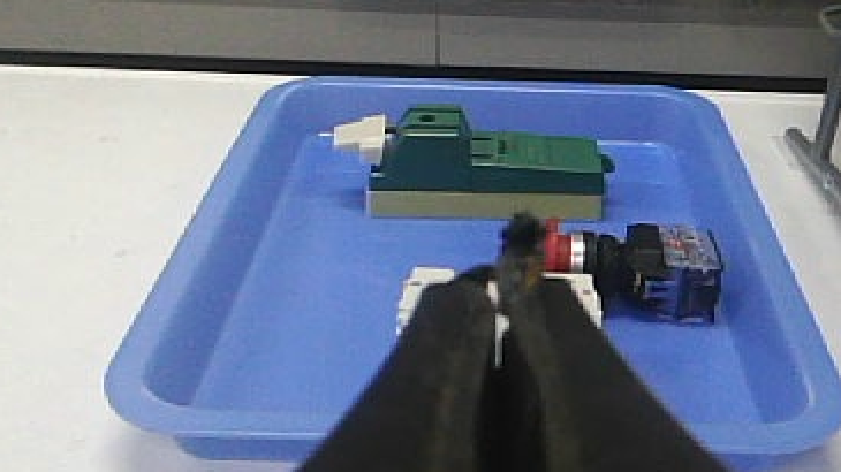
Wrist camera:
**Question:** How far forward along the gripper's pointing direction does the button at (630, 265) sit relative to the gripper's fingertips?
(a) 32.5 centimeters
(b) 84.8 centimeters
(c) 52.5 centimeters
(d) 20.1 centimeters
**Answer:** (a) 32.5 centimeters

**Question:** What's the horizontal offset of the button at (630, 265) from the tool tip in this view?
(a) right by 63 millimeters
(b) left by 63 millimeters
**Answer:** (a) right by 63 millimeters

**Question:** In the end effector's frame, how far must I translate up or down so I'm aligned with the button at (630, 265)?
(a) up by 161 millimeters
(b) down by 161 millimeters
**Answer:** (b) down by 161 millimeters

